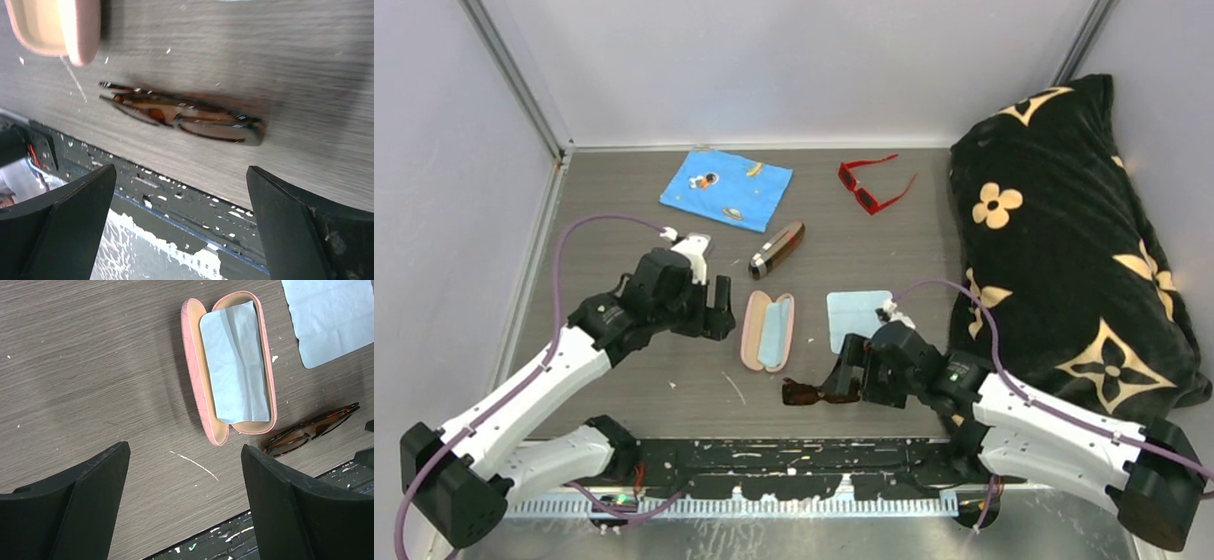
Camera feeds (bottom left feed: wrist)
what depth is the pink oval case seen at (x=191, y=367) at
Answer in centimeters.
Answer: about 23.4 centimeters
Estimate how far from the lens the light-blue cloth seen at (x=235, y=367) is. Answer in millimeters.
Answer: about 281 millimeters
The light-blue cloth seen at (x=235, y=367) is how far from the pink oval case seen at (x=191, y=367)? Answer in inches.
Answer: about 2.9 inches
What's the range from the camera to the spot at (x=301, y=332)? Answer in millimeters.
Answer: about 309 millimeters
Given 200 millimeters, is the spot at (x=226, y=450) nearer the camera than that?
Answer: no
